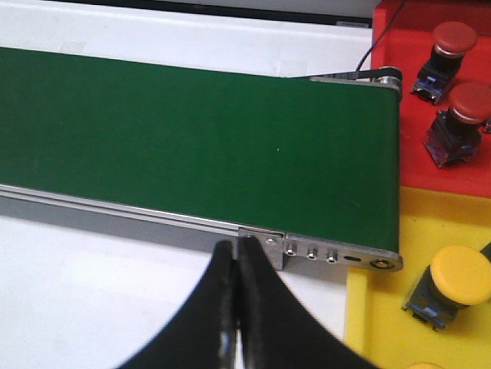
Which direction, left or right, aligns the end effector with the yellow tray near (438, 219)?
Right!
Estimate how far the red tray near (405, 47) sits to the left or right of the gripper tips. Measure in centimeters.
It's 19.3 cm to the right.
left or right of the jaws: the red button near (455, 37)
Right, no doubt.
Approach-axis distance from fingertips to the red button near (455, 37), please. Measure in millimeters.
290 mm more.
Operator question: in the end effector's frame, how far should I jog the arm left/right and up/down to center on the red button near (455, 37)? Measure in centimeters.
The alignment correction needed for the red button near (455, 37) in the tool frame is 19.4 cm to the right and 4.3 cm up.
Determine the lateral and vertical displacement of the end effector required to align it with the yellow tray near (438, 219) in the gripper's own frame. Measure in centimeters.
Go 17.2 cm to the right and 10.2 cm down.
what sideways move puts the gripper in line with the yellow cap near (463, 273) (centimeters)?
It's 13.9 cm to the right.
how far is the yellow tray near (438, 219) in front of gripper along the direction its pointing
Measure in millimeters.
219 mm more.
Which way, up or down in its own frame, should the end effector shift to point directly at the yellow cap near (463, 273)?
For pointing at the yellow cap near (463, 273), the required vertical shift in the end effector's frame is down.
